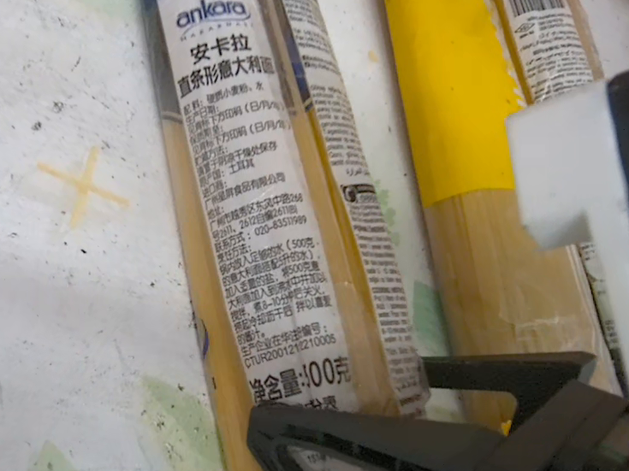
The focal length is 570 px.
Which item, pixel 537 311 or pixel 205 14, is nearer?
pixel 205 14

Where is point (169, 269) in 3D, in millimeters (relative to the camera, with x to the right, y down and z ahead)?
(-54, 12, 206)

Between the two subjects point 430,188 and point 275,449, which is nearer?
point 275,449

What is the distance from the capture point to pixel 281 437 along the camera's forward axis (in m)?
0.17

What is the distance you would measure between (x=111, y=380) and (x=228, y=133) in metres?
0.09

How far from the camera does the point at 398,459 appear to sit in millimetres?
142

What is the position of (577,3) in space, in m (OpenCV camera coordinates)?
(0.147, -0.124, 0.395)

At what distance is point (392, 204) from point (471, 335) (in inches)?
2.65

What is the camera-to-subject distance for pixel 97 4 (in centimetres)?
22.6

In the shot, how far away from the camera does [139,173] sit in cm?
21.2

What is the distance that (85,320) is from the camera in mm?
179

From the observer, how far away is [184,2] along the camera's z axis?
22.3cm

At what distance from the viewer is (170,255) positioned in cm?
20.8

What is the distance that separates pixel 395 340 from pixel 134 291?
3.67 inches

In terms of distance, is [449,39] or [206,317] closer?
[206,317]

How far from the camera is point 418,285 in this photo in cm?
28.6

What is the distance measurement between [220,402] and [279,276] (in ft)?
0.15
